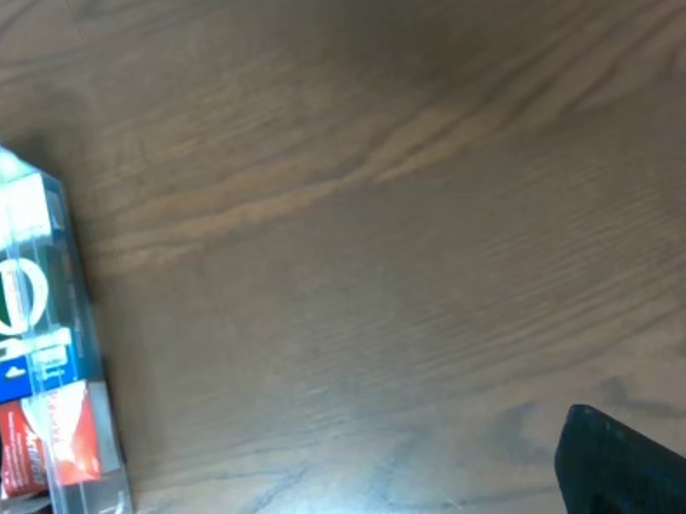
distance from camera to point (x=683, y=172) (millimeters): 407
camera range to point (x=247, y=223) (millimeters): 435
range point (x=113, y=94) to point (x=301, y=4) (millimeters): 177
